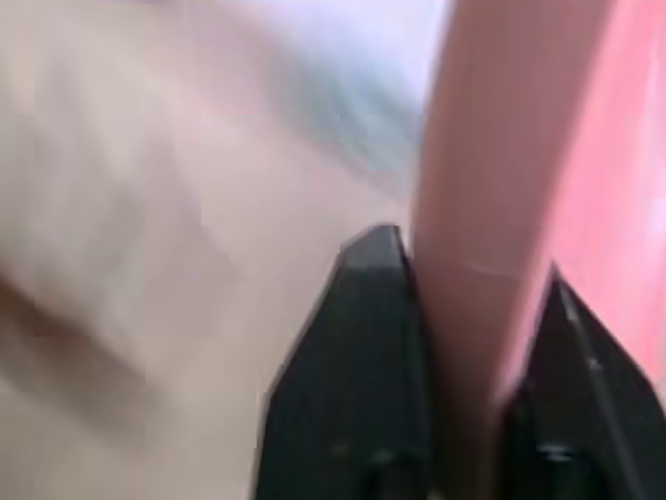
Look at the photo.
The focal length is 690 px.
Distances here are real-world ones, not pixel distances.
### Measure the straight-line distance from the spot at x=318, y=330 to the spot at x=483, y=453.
roughly 0.8 inches

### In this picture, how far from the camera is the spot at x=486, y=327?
roughly 2.5 inches

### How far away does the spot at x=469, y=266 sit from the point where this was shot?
roughly 2.5 inches

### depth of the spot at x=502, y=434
roughly 2.5 inches

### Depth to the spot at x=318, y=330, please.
roughly 2.6 inches

